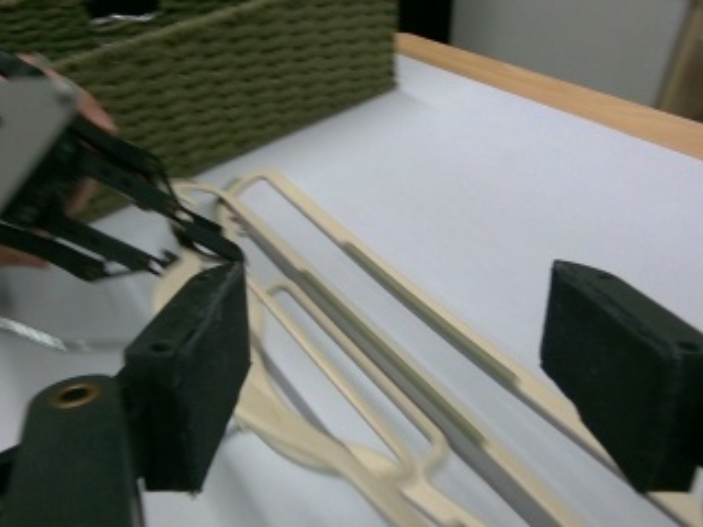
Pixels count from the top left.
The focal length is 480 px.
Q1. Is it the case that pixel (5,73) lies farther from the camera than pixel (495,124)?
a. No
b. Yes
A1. a.

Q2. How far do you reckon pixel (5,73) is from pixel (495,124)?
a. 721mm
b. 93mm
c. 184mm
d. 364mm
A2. d.

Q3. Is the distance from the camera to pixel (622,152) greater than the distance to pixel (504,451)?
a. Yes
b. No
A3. a.

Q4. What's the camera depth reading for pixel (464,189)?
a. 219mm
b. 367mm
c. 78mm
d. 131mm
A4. b.

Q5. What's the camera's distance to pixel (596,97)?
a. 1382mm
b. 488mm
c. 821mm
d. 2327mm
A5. b.

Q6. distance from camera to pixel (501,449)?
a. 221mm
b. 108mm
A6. a.

